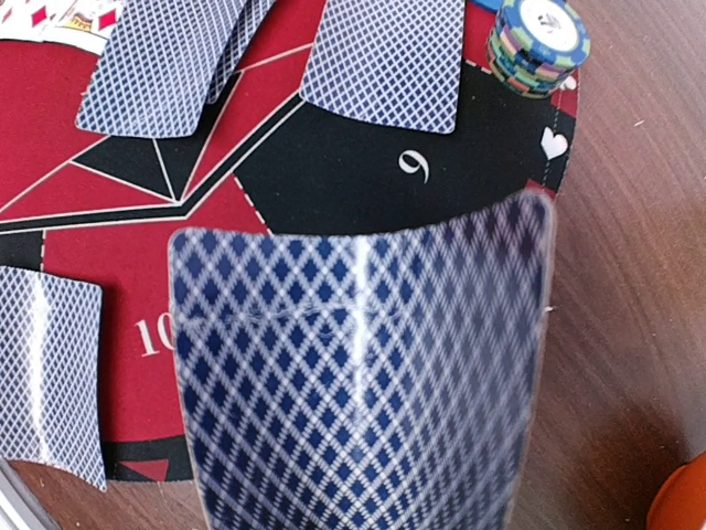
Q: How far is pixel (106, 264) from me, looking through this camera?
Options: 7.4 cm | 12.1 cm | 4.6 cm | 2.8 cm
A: 12.1 cm
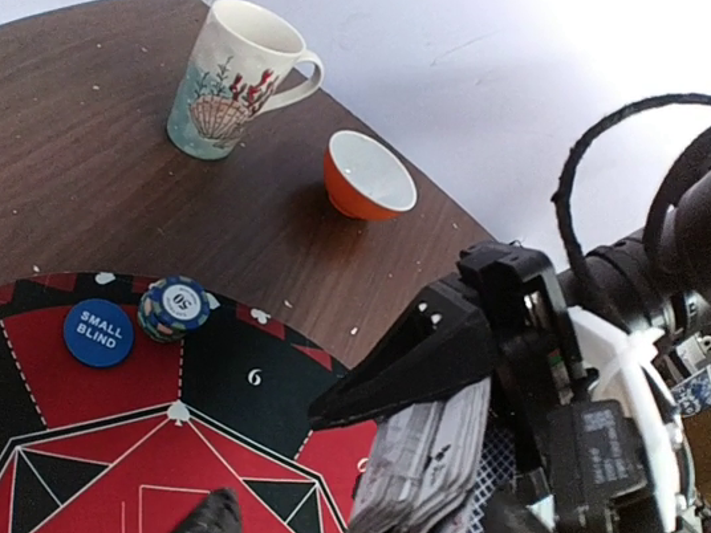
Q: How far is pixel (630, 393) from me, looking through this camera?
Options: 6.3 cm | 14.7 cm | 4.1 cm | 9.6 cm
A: 9.6 cm
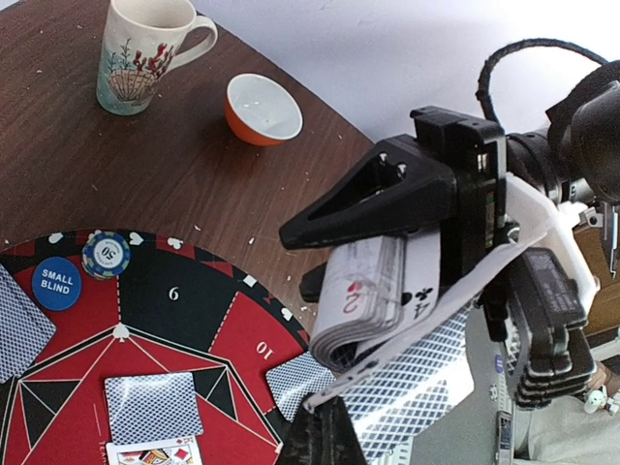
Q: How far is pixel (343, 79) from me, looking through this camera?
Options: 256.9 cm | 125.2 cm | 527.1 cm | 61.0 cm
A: 61.0 cm
